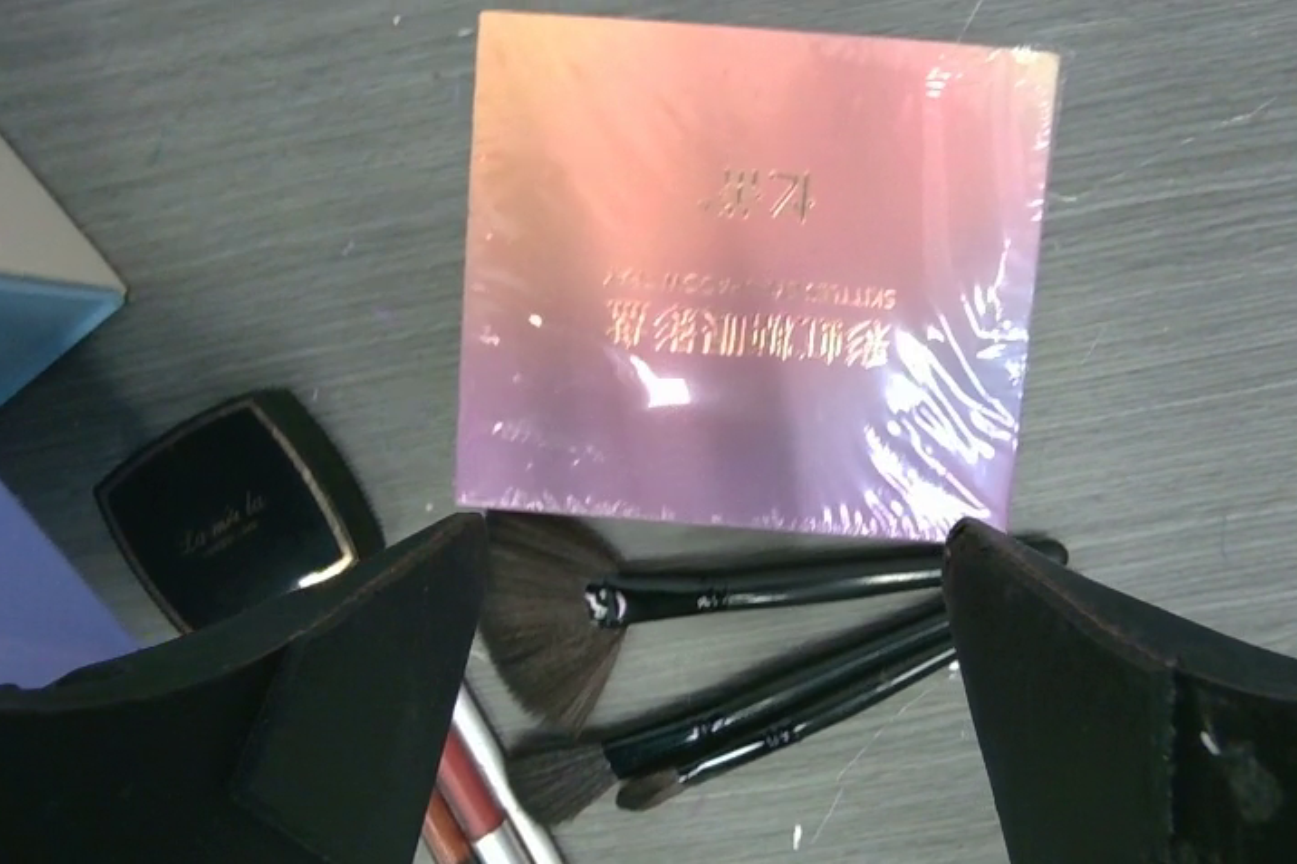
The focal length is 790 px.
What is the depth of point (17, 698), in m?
0.061
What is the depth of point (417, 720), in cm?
11.7
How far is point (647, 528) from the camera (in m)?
0.254
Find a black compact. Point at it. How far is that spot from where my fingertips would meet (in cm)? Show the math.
Where the fingertips would meet: at (708, 534), depth ≈ 14.9 cm
Black compact: at (234, 509), depth ≈ 23.5 cm
Ahead = object depth - fingertip depth = 23.5 - 14.9 = 8.6 cm
Right of the fingertips ≈ -14.5 cm
Down from the fingertips ≈ 0.3 cm
Straight-line distance = sqrt(ahead^2 + right^2 + down^2) = sqrt(8.6^2 + (-14.5)^2 + 0.3^2) = 16.9 cm
